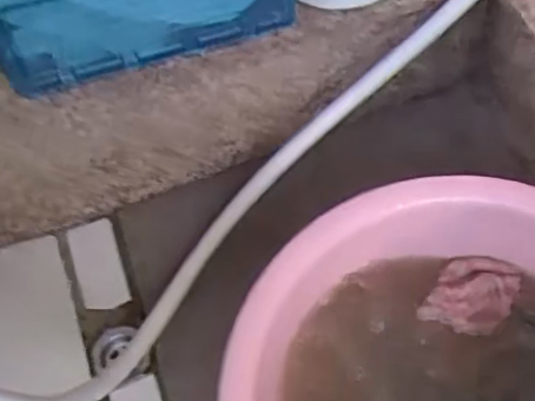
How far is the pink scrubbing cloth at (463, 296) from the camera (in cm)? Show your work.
Edge pixels: (435, 283), (512, 310)
Actual size ≈ 6.8 cm
Apparent size = √((512 − 435)² + (310 − 283)²) = 82 px
Focal length ≈ 690 px
Distance from the camera = focal length × actual size / apparent size = 690 × 6.8 / 82 = 57.2 cm
